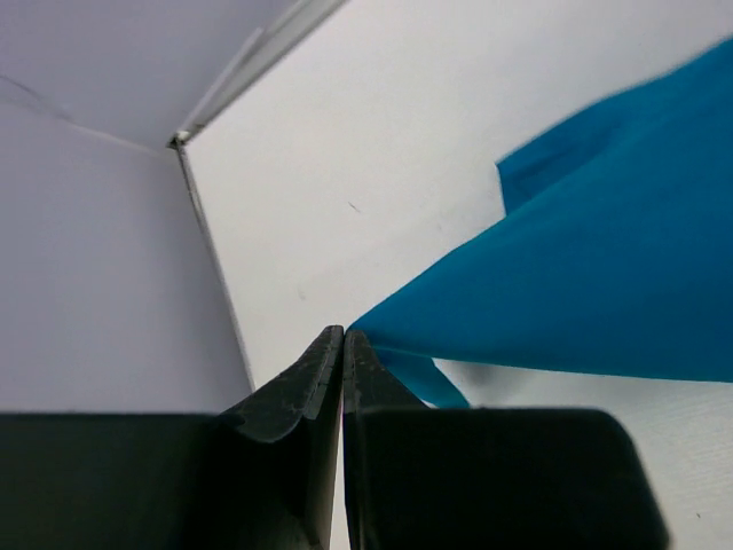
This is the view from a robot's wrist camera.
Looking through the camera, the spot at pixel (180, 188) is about 59.9 centimetres away.
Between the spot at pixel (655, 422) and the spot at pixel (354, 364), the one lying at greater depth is the spot at pixel (655, 422).
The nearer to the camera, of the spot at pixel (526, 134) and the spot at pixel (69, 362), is the spot at pixel (526, 134).
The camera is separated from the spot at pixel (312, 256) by 46.0 centimetres.
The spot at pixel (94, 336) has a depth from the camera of 43.0 centimetres.
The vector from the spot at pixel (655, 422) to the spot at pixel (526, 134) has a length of 22.9 centimetres.
